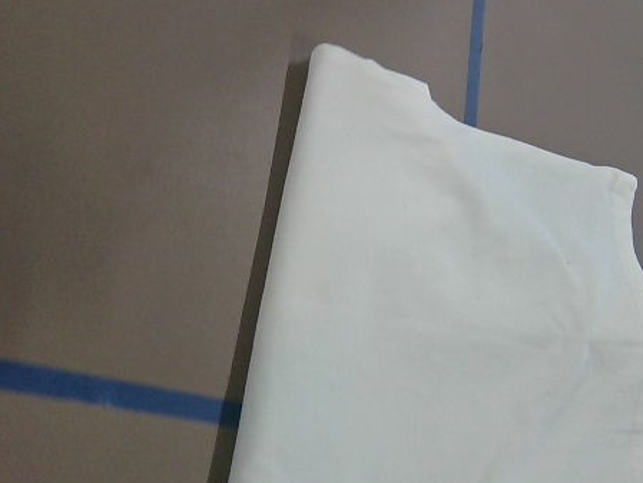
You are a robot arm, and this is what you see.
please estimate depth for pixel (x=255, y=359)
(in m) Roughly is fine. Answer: 0.28 m.
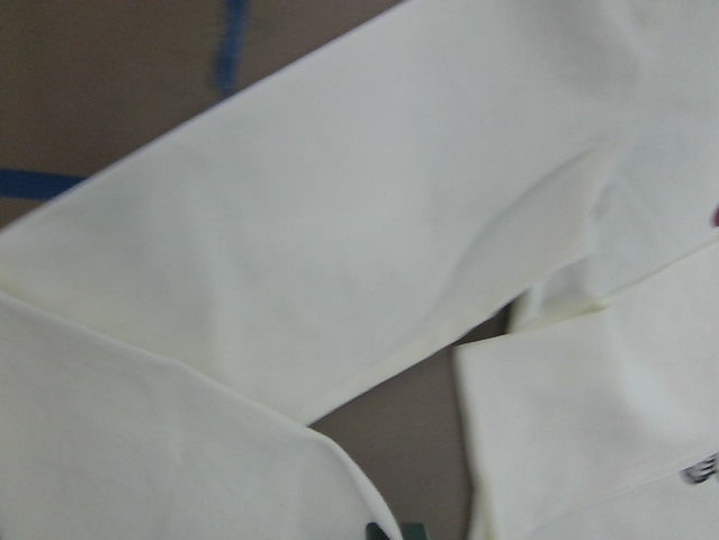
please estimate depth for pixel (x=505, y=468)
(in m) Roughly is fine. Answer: 0.28 m.
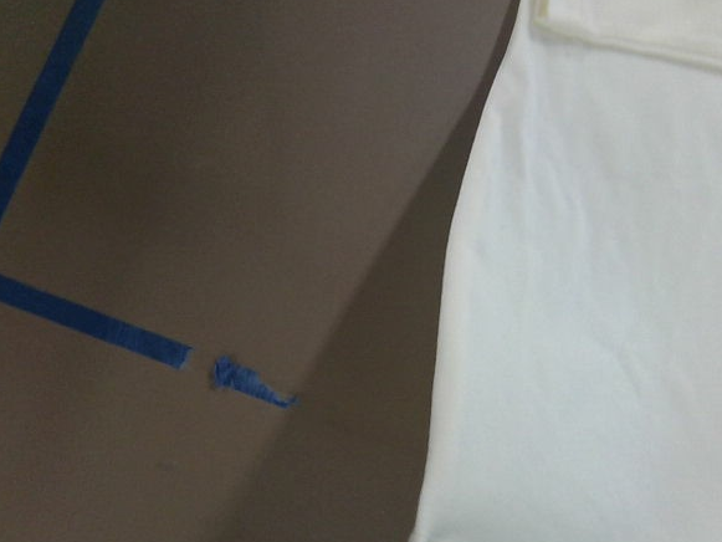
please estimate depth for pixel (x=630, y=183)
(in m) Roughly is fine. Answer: 0.28 m.
